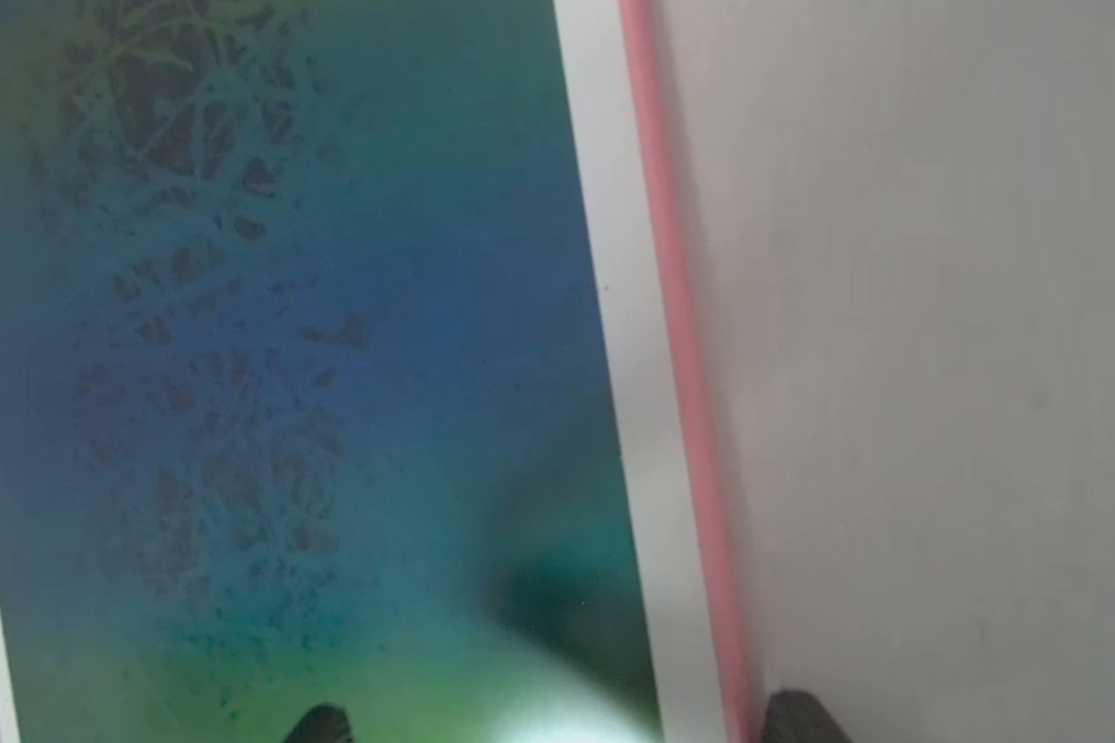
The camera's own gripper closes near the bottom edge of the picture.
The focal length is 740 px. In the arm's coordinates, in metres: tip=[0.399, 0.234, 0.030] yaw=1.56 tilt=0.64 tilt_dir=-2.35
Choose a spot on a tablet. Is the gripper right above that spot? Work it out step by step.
Tablet: at (279, 93)
Going straight down, the gripper lands at: (531, 685)
Gap right in the picture ≈ -0.045 m
Gap up in the picture ≈ 0.084 m
Picture right, in the arm's axes = (cos(yaw), sin(yaw)) = (cos(1.56), sin(1.56)) = (0.011, 1.000)
Picture up, in the arm's axes = (-sin(yaw), cos(yaw)) = (-1.000, 0.011)
Move = gap right · picture right + gap up · picture up = -0.045 · (0.011, 1.000) + 0.084 · (-1.000, 0.011) = (-0.084, -0.044) m
New position = tip + move = (0.399, 0.234) + (-0.084, -0.044) = (0.315, 0.190) m
Distance to move = √((-0.084)² + (-0.044)²) = 0.095 m
Lined up (within 0.02 m)? 0.095 ≥ 0.02, so no
